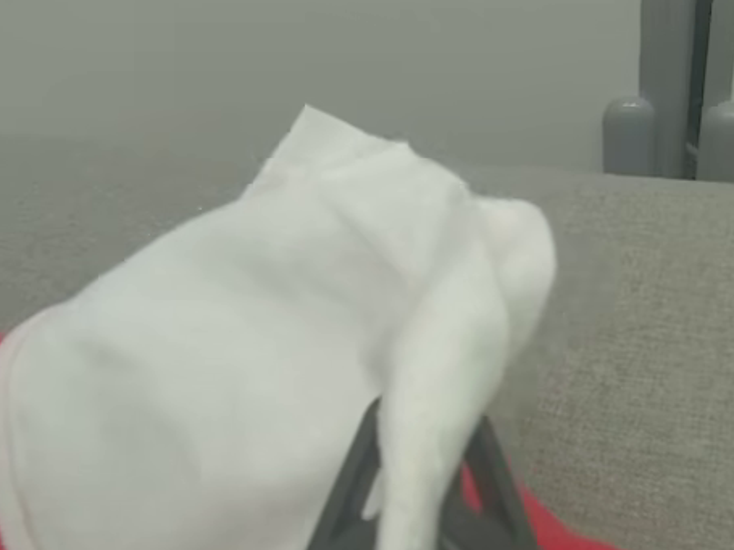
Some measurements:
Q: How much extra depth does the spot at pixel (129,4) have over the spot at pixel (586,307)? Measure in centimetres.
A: Something like 53.0 cm.
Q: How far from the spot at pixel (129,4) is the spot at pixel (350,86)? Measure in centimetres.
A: I'd say 22.7 cm.
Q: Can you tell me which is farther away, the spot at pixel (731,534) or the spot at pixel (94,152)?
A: Looks like the spot at pixel (94,152).
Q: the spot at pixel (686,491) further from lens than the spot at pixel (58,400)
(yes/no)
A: Yes
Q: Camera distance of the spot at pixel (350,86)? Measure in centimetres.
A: Its depth is about 71.5 cm.
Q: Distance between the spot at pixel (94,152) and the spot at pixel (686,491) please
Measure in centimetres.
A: 33.2 cm or so.
